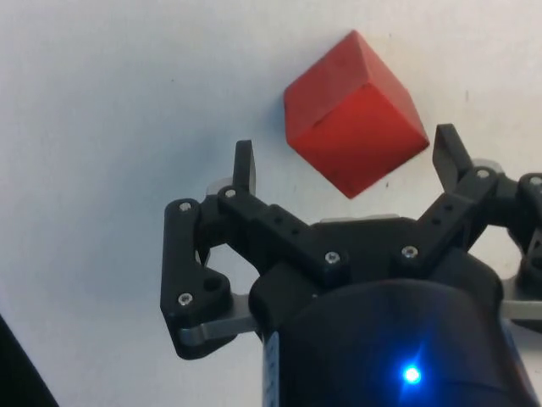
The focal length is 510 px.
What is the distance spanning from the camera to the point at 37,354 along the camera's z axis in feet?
1.462

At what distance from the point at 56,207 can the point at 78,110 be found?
78mm

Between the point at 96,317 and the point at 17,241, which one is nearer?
the point at 17,241

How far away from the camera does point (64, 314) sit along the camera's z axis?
16.08 inches

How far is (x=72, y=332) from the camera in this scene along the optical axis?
0.425m

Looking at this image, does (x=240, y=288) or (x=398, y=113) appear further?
(x=240, y=288)

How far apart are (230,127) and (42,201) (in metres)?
0.134

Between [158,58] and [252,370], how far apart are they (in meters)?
0.302

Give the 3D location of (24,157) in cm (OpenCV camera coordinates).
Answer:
(-14.7, -3.3, 30.7)

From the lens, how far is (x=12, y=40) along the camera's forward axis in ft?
0.851

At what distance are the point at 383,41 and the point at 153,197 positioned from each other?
16.6 cm

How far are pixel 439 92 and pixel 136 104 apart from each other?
16.6 cm

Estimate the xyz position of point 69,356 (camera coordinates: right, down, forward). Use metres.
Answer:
(-0.176, 0.124, 0.448)

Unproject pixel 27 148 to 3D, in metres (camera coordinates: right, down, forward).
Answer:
(-0.143, -0.037, 0.303)

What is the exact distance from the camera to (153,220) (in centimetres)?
34.2

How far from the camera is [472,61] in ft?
0.885

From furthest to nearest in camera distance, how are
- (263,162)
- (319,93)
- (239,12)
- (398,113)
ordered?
1. (263,162)
2. (239,12)
3. (319,93)
4. (398,113)

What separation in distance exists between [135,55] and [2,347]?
304 mm

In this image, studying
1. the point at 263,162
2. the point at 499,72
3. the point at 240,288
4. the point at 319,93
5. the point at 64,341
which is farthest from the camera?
the point at 64,341

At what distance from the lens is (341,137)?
21.3 cm

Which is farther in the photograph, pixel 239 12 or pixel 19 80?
pixel 19 80

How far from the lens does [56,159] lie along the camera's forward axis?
1.012 feet

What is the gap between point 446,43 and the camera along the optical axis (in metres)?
0.263
